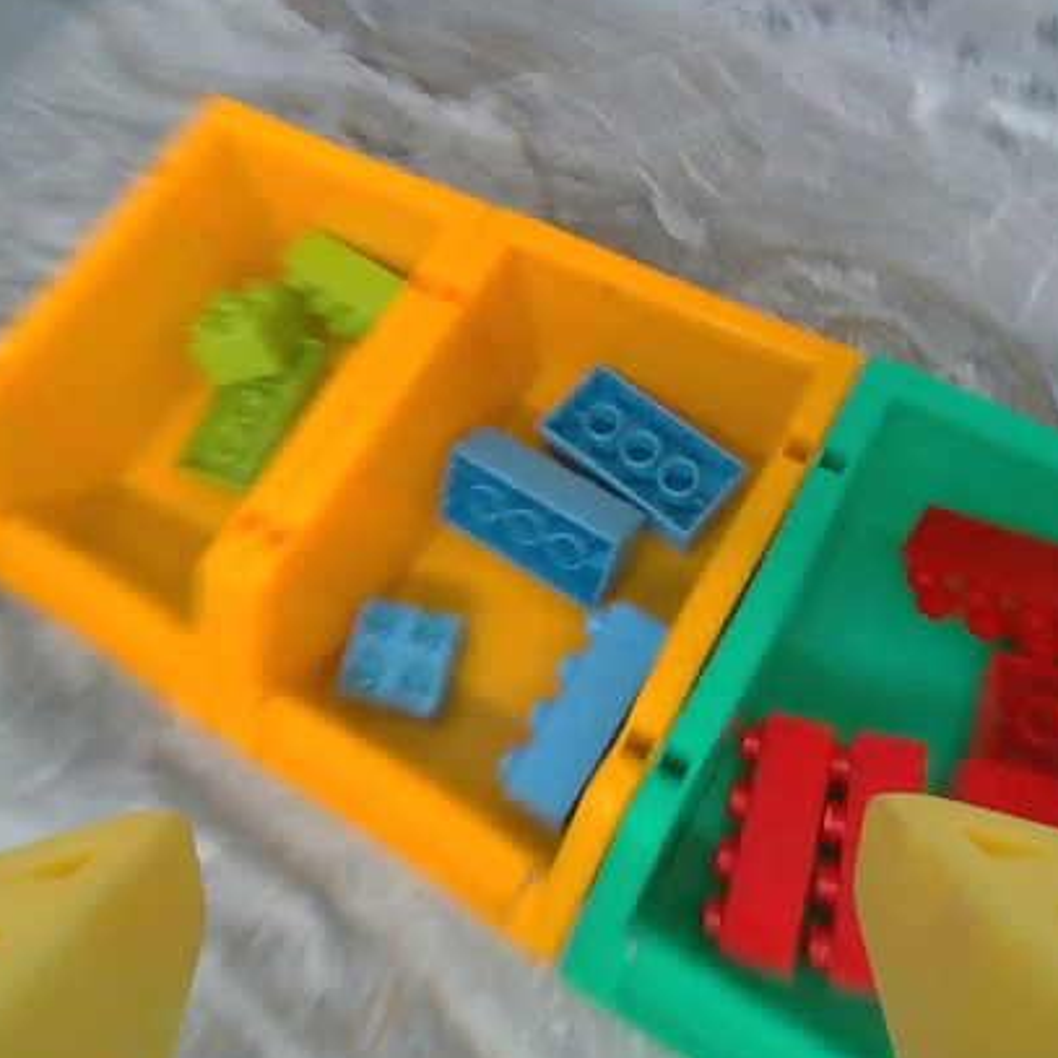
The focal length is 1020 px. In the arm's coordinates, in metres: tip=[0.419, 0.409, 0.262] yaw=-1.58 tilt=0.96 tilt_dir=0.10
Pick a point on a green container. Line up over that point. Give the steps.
Green container: pixel (827, 638)
Going straight down, the gripper lands at: (645, 962)
Gap right in the image ≈ 0.062 m
Gap up in the image ≈ 0.093 m
Image right, in the arm's axes = (cos(yaw), sin(yaw)) = (cos(-1.58), sin(-1.58)) = (-0.009, -1.000)
Image up, in the arm's axes = (-sin(yaw), cos(yaw)) = (1.000, -0.009)
Move = gap right × image right + gap up × image up = 0.062 × (-0.009, -1.000) + 0.093 × (1.000, -0.009) = (0.092, -0.063) m
New position = tip + move = (0.419, 0.409) + (0.092, -0.063) = (0.511, 0.346) m
Length of the move = √(0.092² + (-0.063)²) = 0.112 m
Already lined up (within 0.02 m)? 0.112 ≥ 0.02, so no
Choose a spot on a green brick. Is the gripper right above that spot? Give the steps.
Green brick: pixel (341, 284)
Going straight down, the gripper lands at: (645, 962)
Gap right in the image ≈ -0.091 m
Gap up in the image ≈ 0.224 m
Image right, in the arm's axes = (cos(yaw), sin(yaw)) = (cos(-1.58), sin(-1.58)) = (-0.009, -1.000)
Image up, in the arm's axes = (-sin(yaw), cos(yaw)) = (1.000, -0.009)
Move = gap right × image right + gap up × image up = -0.091 × (-0.009, -1.000) + 0.224 × (1.000, -0.009) = (0.225, 0.089) m
New position = tip + move = (0.419, 0.409) + (0.225, 0.089) = (0.644, 0.498) m
Length of the move = √(0.225² + 0.089²) = 0.242 m
Lined up (within 0.02 m)? 0.242 ≥ 0.02, so no
